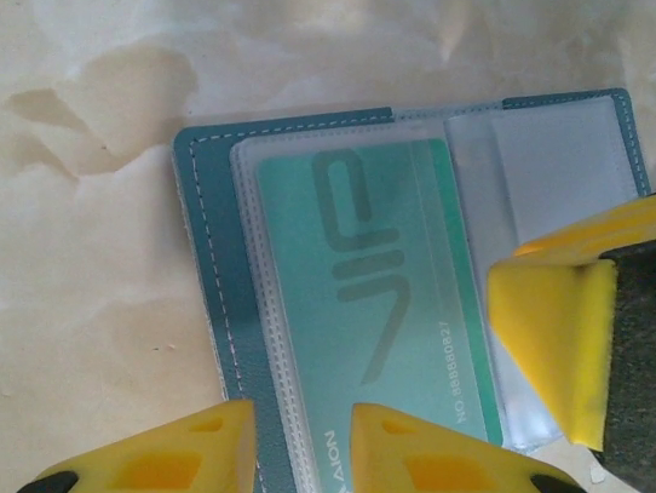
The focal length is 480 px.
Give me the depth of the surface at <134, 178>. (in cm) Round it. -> approx. 10 centimetres
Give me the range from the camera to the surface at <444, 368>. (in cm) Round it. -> approx. 12 centimetres
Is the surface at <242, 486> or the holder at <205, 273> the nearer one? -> the surface at <242, 486>
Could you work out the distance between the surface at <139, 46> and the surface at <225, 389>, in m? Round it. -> approx. 0.08 metres
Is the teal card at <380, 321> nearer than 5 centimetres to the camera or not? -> nope
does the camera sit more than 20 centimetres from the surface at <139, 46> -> nope
